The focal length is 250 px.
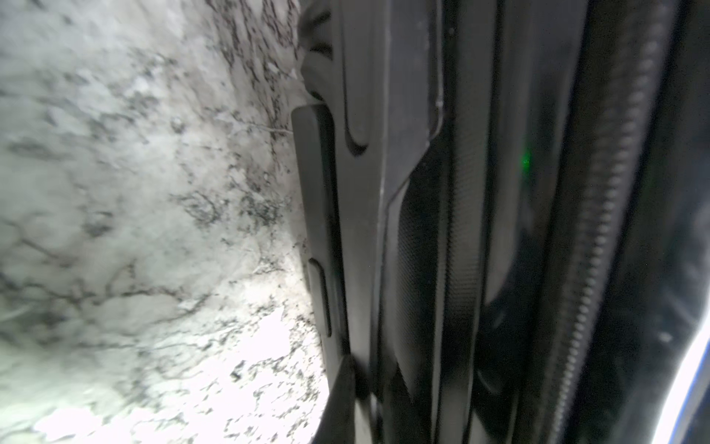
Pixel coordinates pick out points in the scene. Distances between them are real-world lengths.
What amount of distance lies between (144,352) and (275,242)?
0.06 m

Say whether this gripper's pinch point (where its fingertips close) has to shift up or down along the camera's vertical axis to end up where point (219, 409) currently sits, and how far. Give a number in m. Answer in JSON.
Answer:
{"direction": "down", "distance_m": 0.029}

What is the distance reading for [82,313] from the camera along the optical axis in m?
0.08

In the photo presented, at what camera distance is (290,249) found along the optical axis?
130 millimetres

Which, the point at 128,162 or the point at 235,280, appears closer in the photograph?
the point at 128,162

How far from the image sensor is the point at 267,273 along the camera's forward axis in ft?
0.40

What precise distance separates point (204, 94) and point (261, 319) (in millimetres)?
95

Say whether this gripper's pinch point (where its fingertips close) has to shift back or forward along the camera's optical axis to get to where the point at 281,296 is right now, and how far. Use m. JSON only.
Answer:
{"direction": "forward", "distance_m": 0.036}

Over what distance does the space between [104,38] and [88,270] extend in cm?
6.3

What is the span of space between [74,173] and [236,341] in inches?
3.23

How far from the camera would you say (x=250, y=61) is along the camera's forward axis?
0.328 ft

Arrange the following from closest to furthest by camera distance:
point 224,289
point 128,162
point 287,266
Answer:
point 128,162
point 224,289
point 287,266

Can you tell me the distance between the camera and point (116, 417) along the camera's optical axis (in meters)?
0.09

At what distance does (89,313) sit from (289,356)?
90 millimetres

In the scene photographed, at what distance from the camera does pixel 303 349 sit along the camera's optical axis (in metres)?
0.15

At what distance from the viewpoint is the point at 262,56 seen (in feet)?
0.34

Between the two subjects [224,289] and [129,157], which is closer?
[129,157]

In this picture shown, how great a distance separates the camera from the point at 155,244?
8.7 centimetres

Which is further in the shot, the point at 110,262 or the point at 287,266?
the point at 287,266

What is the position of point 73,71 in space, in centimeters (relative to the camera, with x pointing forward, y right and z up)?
(6.7, -7.8, 3.9)

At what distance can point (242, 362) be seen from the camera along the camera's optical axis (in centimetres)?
12.0

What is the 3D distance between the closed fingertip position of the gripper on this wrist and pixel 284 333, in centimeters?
6.0

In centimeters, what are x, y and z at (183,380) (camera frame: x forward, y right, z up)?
(10.1, -7.3, -5.9)

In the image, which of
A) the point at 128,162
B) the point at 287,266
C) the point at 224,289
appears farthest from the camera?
the point at 287,266

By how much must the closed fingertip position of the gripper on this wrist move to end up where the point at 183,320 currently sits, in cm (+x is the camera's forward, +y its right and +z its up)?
(0.3, -7.1, 1.6)

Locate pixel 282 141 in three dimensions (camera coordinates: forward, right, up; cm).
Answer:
(11.7, -3.8, 3.8)

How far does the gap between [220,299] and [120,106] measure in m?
0.07
